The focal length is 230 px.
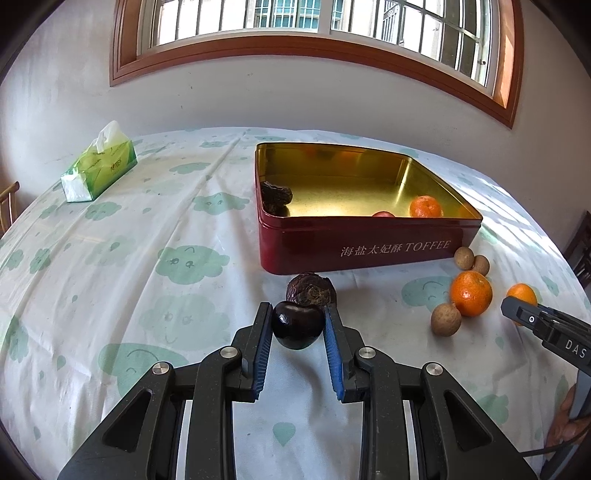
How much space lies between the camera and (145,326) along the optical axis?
12.6 centimetres

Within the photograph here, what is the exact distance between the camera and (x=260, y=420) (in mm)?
94

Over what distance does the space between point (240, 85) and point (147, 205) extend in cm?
52.7

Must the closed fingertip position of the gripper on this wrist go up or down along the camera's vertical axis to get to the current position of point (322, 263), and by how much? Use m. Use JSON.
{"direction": "up", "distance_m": 0.025}

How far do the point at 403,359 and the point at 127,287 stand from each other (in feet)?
0.703

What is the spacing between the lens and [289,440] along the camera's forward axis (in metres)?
0.087

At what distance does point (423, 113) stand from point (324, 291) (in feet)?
2.387

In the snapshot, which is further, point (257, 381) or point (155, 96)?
point (155, 96)

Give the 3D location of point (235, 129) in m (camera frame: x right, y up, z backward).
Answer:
(-0.151, 0.296, -0.488)

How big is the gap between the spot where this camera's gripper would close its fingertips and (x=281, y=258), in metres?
0.045

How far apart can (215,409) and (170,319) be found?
0.104 metres

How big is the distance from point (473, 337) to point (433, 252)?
0.299 feet

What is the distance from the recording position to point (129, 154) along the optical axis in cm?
29.8

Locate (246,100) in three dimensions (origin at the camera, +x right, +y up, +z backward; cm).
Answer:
(-15.1, 45.0, -56.3)

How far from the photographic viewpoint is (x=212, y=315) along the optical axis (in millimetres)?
141

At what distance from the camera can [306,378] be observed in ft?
0.380

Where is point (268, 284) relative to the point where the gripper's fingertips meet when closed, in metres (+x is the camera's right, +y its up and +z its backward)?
(-0.021, 0.009, -0.035)

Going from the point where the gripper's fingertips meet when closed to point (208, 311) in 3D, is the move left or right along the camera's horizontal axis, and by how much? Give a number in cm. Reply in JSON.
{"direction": "left", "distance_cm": 6.0}

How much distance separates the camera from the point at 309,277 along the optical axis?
142 mm

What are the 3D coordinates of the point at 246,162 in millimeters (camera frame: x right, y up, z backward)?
(-82, 141, -339)

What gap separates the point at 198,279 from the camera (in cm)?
16.2

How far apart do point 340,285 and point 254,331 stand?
93mm

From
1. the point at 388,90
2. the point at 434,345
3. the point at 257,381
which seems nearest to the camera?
the point at 257,381

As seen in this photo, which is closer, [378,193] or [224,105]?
[378,193]

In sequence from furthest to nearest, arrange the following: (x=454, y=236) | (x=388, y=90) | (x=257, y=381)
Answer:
(x=388, y=90) → (x=454, y=236) → (x=257, y=381)

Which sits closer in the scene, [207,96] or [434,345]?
[434,345]

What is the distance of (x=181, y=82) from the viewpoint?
0.503 metres
